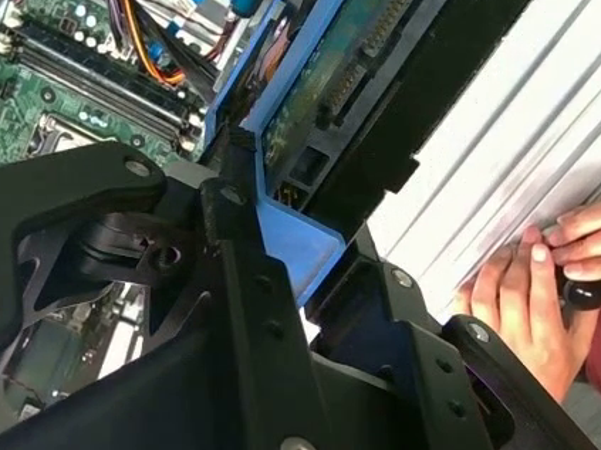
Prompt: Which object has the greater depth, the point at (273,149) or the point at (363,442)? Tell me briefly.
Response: It would be the point at (273,149).

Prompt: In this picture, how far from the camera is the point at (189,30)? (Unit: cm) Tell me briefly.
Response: It's roughly 35.7 cm from the lens.

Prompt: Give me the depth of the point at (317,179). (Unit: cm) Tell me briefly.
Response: Roughly 12.8 cm.

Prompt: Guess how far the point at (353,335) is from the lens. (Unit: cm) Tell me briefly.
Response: The camera is 12.9 cm from the point at (353,335).

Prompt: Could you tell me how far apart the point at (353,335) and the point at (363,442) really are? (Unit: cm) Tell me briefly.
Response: 4.5 cm

